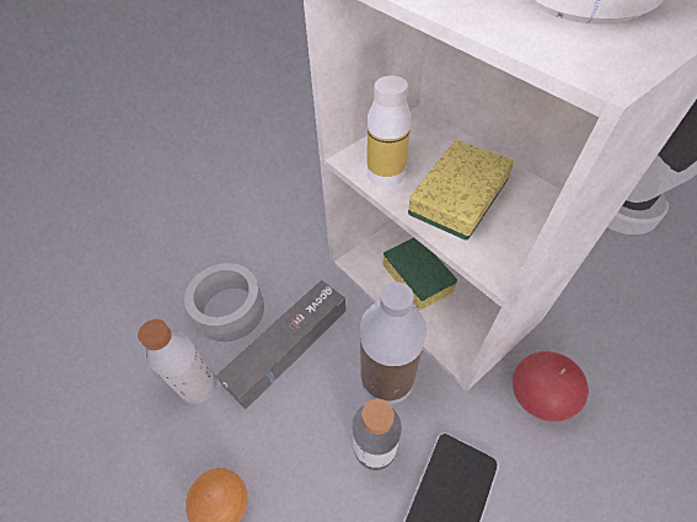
Determine whether the bottle at x=391, y=344 or the sponge at x=419, y=272 is closer to the camera.
Answer: The bottle.
The box at x=282, y=344 — depth?
Answer: 55.0 cm.
Say which is more distant from the camera: the spot at pixel x=334, y=192 or the spot at pixel x=483, y=496.
Answer: The spot at pixel x=334, y=192.
Which object has the greater depth, the spot at pixel x=68, y=162 or the spot at pixel x=204, y=340?
Answer: The spot at pixel x=68, y=162.
